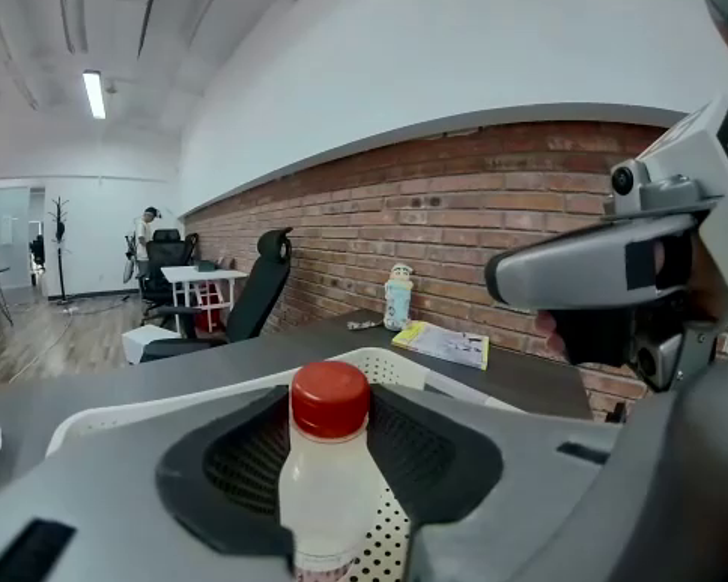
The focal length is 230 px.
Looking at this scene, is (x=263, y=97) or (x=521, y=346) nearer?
(x=521, y=346)

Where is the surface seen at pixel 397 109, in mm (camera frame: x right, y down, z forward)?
(134, -600, 636)

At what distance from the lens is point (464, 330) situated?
29.91 inches

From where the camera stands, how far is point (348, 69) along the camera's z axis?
0.710 metres

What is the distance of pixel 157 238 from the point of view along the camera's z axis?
204.8 cm

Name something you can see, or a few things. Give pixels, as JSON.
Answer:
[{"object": "bottle", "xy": [327, 480]}]

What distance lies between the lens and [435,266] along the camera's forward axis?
2.607ft

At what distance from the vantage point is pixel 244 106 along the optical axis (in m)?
1.264

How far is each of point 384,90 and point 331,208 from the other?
0.561m

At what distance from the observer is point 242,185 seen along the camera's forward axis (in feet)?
4.505

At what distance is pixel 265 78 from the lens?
1.068m

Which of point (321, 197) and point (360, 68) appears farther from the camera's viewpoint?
point (321, 197)

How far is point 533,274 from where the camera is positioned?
93 millimetres

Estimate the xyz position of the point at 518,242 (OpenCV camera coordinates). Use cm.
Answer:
(46.5, -13.6, 62.8)

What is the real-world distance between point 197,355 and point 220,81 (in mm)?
2926

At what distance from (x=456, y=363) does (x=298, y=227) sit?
1037mm

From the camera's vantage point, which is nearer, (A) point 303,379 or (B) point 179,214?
(A) point 303,379

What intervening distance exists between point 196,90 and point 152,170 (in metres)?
1.865
